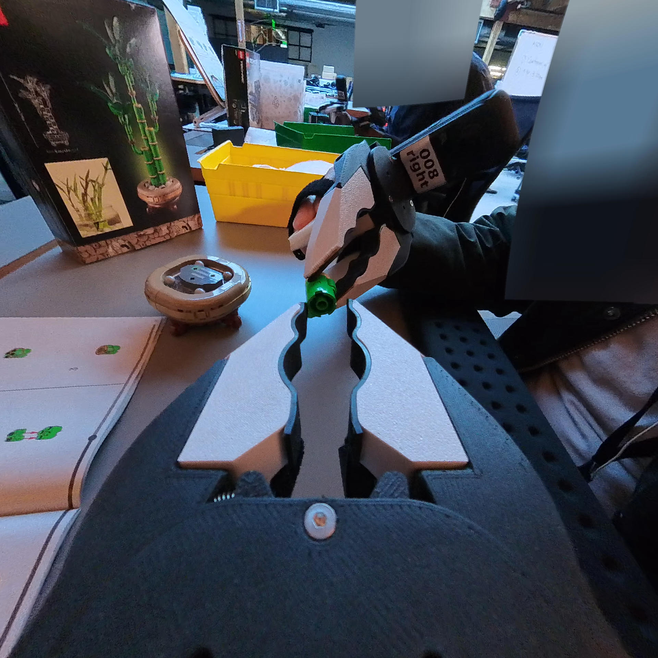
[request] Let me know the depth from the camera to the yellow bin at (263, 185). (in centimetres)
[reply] 47.9 cm.
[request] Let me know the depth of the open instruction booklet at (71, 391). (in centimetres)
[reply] 23.0 cm.
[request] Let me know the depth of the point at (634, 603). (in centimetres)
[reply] 15.4 cm.
